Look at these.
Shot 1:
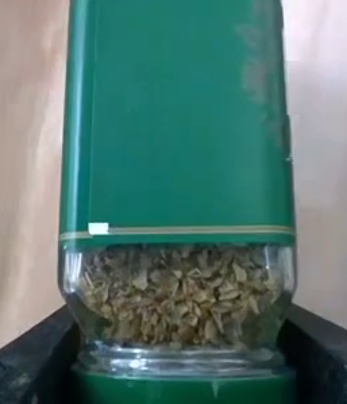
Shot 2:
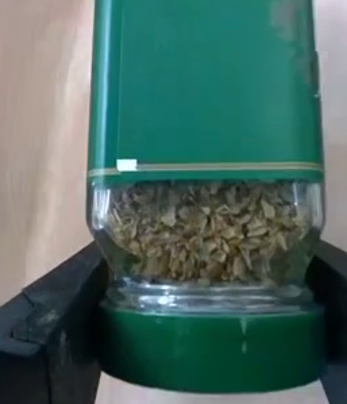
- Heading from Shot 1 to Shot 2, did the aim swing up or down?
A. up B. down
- B.
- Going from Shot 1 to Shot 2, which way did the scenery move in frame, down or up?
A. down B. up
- B.
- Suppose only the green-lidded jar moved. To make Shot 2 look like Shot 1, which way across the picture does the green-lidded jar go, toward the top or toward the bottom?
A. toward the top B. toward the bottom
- B.
